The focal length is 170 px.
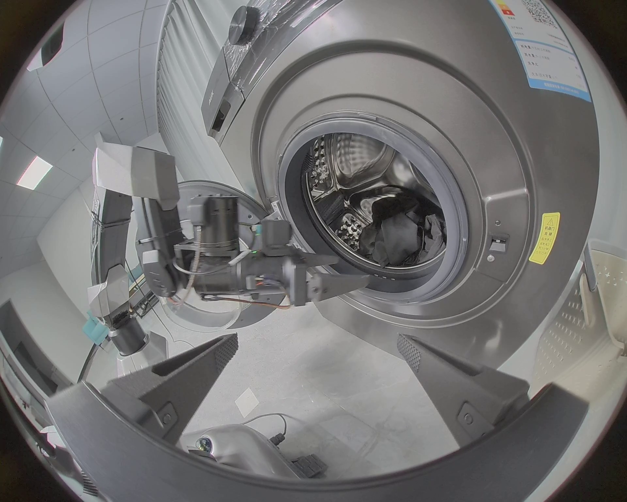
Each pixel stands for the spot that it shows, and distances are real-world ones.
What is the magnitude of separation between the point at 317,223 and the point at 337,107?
0.27 metres

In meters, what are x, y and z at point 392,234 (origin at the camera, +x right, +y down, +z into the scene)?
(0.170, -0.037, 0.348)

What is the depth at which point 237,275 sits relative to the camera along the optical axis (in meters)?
0.18

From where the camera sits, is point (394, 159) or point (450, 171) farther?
point (394, 159)

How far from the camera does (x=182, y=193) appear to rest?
299 mm

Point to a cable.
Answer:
(280, 439)

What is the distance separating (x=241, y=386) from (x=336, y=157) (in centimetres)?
94.0

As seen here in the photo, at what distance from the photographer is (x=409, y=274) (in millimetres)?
301

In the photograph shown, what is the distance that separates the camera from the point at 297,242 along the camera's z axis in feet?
1.32

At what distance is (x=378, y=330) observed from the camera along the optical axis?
15.96 inches

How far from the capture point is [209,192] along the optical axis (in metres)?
0.32

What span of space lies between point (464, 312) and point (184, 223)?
0.55 m

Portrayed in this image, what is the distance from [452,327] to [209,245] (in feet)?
1.21

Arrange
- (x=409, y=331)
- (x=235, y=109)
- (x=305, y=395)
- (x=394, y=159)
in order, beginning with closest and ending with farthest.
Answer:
(x=235, y=109), (x=409, y=331), (x=394, y=159), (x=305, y=395)

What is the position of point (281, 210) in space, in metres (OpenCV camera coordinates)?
(-0.068, -0.087, 0.354)

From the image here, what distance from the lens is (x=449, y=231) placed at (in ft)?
0.48

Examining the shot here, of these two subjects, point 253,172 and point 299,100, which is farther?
point 253,172

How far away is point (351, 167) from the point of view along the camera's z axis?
493 mm
